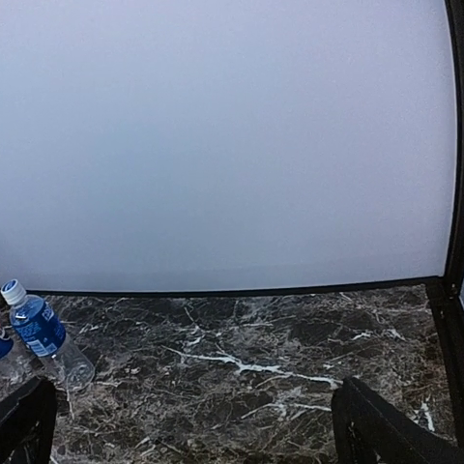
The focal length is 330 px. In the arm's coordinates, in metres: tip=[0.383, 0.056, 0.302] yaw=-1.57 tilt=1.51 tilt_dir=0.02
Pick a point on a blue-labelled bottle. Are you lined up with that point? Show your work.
Blue-labelled bottle: at (35, 321)
Spot straight below the gripper: below the picture
Offset right in the picture ~ -0.274 m
Offset up in the picture ~ 0.238 m
Picture right, in the arm's axes = (cos(yaw), sin(yaw)) = (cos(-1.57), sin(-1.57)) = (0.001, -1.000)
Picture up, in the arm's axes = (-sin(yaw), cos(yaw)) = (1.000, 0.001)
Move = offset right * picture right + offset up * picture up = -0.274 * (0.001, -1.000) + 0.238 * (1.000, 0.001) = (0.238, 0.274) m
New position = tip + move = (0.383, 0.056) + (0.238, 0.274) = (0.621, 0.330) m
Length of the move = sqrt(0.238**2 + 0.274**2) = 0.363 m
Lined up (within 0.02 m)? 0.363 >= 0.02, so no
